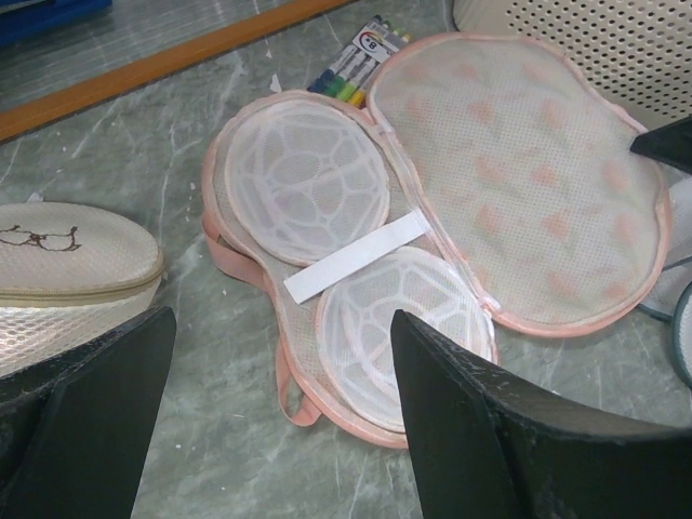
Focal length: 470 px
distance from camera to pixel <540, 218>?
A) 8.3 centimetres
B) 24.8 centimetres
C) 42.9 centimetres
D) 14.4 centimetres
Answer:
C
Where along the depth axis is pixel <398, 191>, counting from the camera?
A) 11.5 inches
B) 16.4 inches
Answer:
B
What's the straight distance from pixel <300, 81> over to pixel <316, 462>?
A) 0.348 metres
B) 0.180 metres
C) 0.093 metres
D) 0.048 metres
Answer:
A
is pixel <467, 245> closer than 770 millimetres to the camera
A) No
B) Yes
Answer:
B
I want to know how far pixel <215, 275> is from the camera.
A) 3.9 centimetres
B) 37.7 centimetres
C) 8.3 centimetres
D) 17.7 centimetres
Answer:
B
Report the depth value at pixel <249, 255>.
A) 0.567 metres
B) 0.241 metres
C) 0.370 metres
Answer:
C
